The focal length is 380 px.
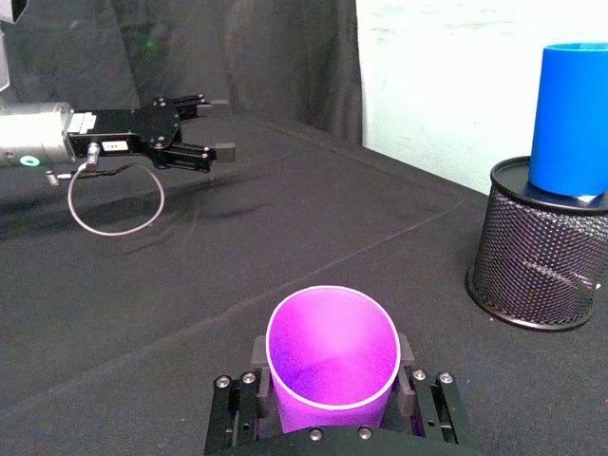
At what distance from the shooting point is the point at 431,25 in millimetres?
735

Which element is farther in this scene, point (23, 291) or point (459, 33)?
point (459, 33)

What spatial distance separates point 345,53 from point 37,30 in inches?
24.13

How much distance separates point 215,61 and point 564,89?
0.709 metres

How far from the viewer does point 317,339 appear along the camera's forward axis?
6.78 inches

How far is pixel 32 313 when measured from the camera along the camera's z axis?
30.5 centimetres

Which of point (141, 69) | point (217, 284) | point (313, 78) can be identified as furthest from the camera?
point (313, 78)

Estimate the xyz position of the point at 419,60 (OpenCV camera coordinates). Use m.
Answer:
(0.246, -0.357, 0.787)

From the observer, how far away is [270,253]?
1.190ft

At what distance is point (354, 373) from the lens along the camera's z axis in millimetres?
174

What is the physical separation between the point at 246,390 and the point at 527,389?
0.183 m

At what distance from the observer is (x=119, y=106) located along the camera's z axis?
0.712m

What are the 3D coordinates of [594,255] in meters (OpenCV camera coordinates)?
(0.181, 0.016, 0.231)

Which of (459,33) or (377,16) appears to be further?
(377,16)

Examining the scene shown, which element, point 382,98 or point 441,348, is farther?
point 382,98

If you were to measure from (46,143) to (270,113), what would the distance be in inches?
23.42

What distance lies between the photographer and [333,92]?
0.919 metres

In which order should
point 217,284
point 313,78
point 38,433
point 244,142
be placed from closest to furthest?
point 38,433 < point 217,284 < point 244,142 < point 313,78

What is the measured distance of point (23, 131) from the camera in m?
0.320

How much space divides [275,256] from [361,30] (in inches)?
29.78

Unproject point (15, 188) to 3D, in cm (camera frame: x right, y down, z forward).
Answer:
(-41.1, -5.8, 53.0)

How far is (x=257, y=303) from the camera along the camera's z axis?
0.303 metres

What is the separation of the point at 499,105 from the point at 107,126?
2.073 feet
